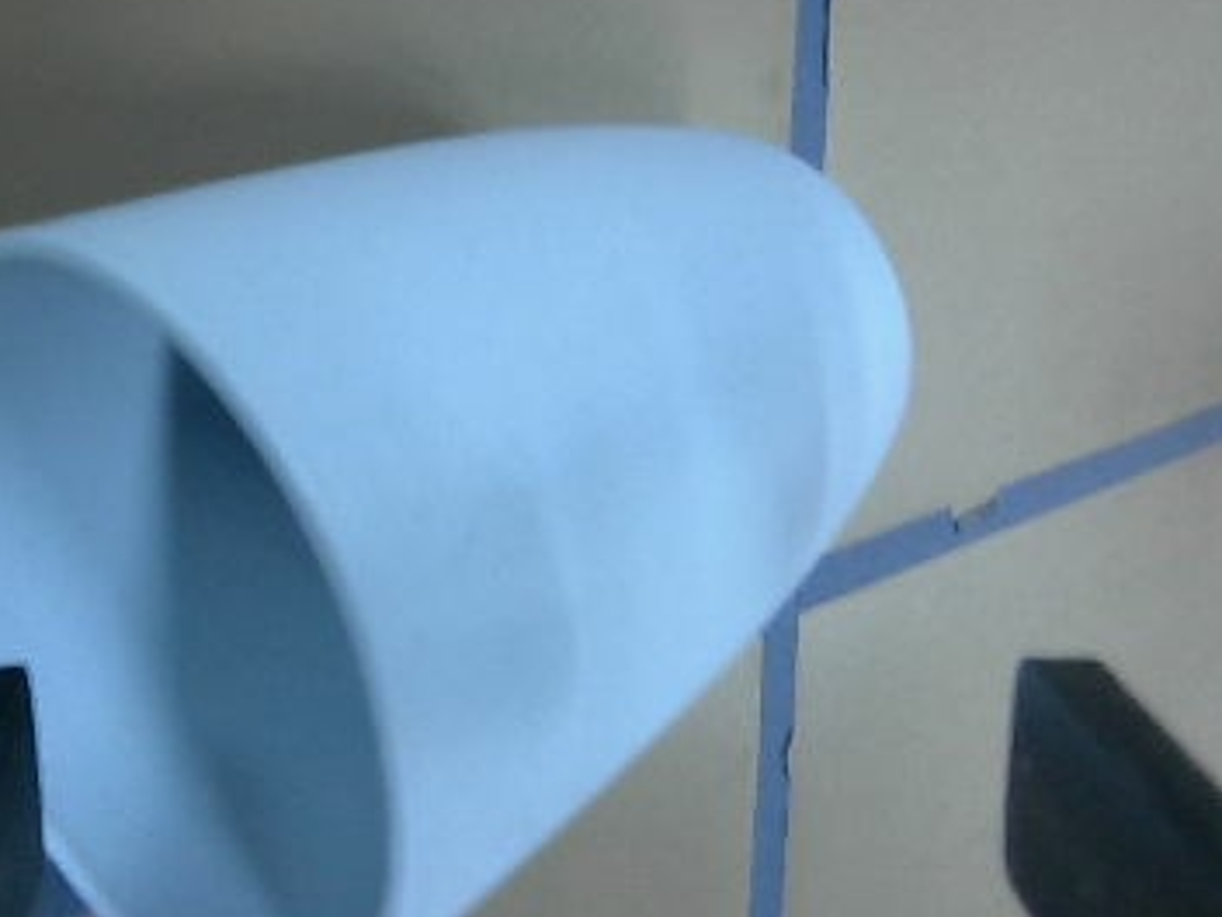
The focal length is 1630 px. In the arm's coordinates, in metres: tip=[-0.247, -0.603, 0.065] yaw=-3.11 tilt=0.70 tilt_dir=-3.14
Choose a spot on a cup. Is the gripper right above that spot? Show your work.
Cup: pixel (362, 484)
Spot straight below the gripper: (520, 697)
Error right in the picture ≈ -0.028 m
Error up in the picture ≈ 0.031 m
Picture right, in the arm's axes = (cos(yaw), sin(yaw)) = (cos(-3.11), sin(-3.11)) = (-1.000, -0.032)
Picture up, in the arm's axes = (-sin(yaw), cos(yaw)) = (0.032, -1.000)
Move = error right * picture right + error up * picture up = -0.028 * (-1.000, -0.032) + 0.031 * (0.032, -1.000) = (0.029, -0.030) m
Target = tip + move = (-0.247, -0.603) + (0.029, -0.030) = (-0.218, -0.633) m
Distance to move = sqrt(0.029^2 + (-0.030)^2) = 0.042 m
Lined up (within 0.02 m)? 0.042 >= 0.02, so no
